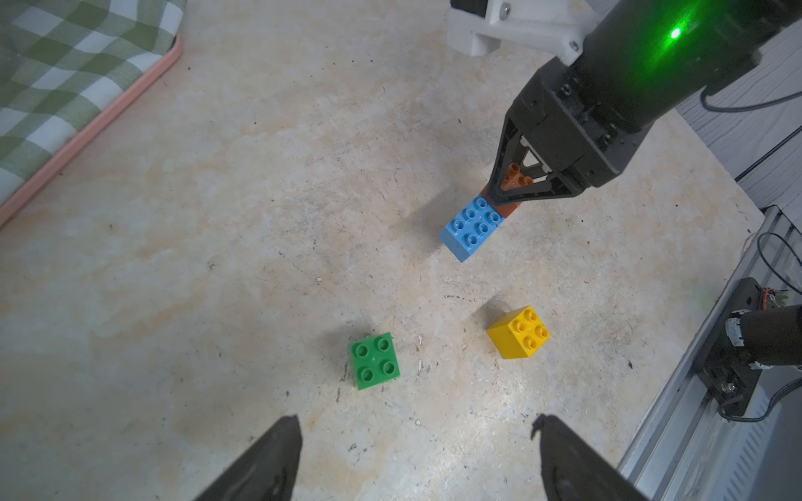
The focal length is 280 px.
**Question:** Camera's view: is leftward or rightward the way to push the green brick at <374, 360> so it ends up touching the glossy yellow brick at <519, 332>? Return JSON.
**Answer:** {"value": "rightward"}

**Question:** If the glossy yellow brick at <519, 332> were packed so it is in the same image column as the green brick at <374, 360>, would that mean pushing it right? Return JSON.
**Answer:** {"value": "no"}

